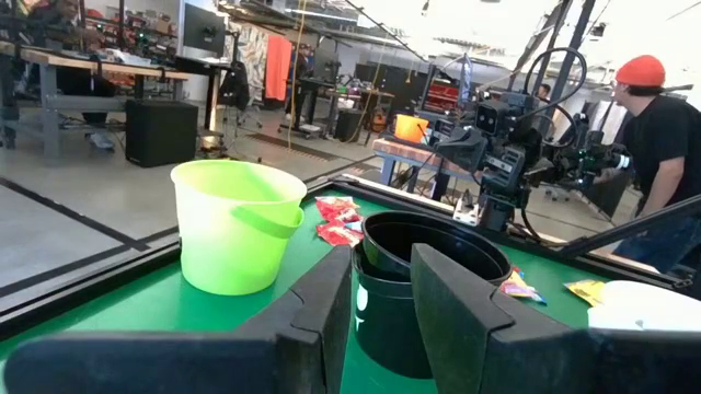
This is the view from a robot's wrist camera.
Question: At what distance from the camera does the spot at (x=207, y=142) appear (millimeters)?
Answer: That's 3632 mm.

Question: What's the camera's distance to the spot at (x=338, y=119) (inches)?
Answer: Its depth is about 198.4 in.

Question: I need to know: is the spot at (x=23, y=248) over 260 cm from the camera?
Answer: No

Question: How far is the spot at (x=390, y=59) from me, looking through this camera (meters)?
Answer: Its depth is about 4.759 m.

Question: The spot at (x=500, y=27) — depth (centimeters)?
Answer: Depth: 401.5 cm.

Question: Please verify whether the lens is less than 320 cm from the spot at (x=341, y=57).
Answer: No

